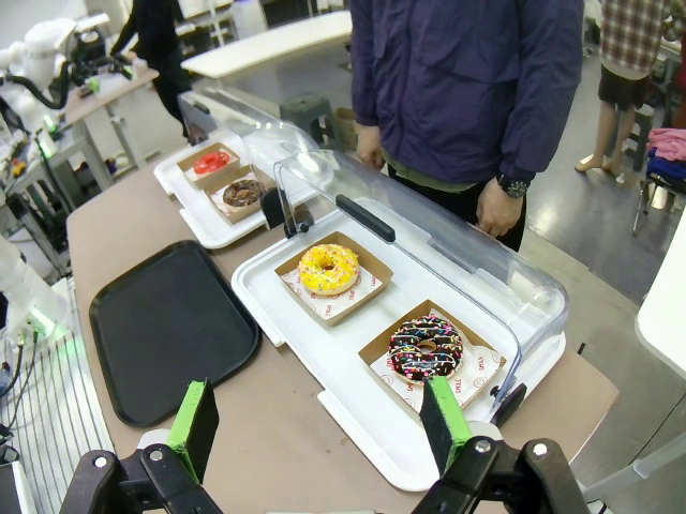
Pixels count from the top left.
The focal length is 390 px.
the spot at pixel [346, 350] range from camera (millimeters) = 505
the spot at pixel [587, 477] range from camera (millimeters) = 915
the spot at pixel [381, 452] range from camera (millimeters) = 393
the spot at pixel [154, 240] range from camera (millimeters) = 750
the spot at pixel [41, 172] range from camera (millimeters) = 1469
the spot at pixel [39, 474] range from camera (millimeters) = 493
